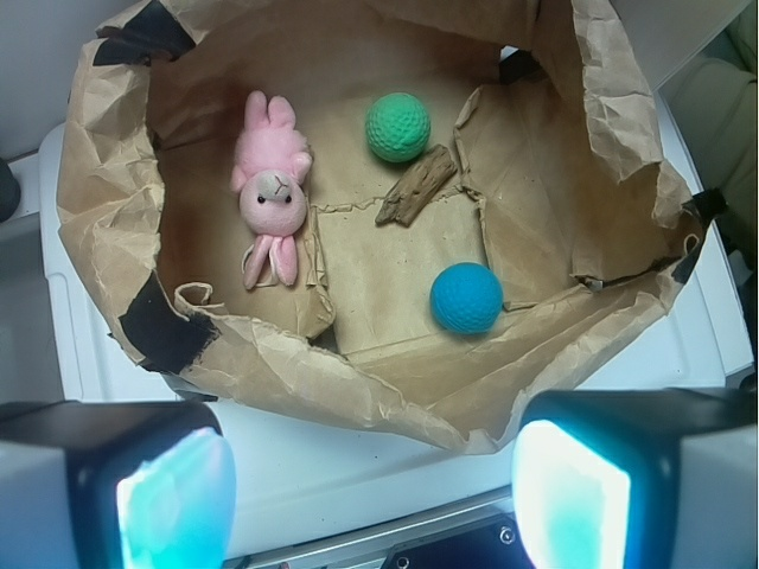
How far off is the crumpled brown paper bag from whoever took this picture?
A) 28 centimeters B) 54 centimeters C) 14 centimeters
C)
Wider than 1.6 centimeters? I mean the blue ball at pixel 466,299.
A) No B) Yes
B)
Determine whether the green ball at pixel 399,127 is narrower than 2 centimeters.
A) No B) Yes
A)
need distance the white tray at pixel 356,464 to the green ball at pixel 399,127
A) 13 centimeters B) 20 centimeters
B)
